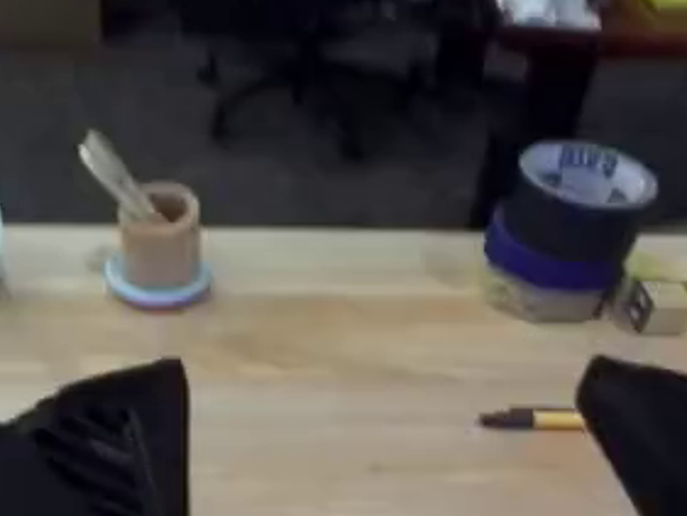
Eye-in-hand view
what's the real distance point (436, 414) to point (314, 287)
about 14.8 cm

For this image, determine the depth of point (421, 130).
about 283.5 cm

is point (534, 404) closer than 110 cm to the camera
yes

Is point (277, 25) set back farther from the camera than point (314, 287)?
yes

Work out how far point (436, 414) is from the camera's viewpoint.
about 59.2 cm

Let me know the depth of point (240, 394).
about 57.9 cm

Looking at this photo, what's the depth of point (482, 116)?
about 295.9 cm

